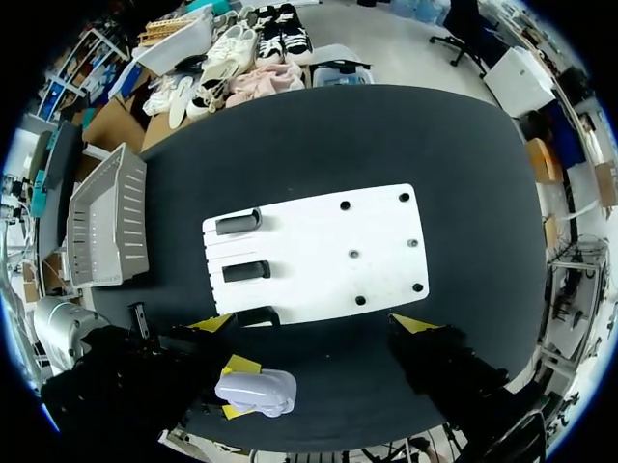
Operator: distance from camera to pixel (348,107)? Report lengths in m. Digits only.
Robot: 0.261
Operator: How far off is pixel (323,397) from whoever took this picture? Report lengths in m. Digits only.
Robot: 0.260
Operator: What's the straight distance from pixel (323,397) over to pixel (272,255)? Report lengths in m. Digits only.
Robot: 0.246
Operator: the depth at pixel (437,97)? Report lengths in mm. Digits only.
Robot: 252
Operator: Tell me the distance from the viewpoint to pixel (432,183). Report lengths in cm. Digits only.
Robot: 25.2
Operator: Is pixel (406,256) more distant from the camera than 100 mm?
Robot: yes
